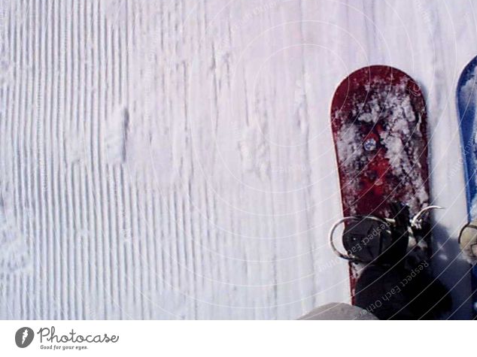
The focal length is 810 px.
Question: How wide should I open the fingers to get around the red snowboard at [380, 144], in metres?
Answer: 0.27 m

